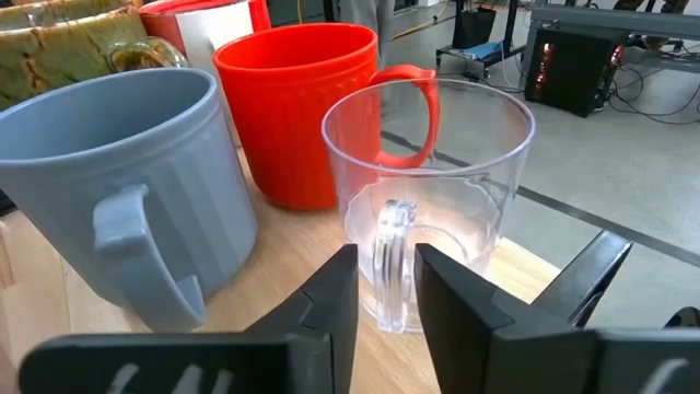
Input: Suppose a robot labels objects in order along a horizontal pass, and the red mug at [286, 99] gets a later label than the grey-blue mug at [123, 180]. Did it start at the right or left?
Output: left
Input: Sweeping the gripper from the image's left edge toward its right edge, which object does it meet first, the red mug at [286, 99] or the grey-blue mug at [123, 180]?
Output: the grey-blue mug
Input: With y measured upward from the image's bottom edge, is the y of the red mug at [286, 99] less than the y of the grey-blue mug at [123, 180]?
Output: no
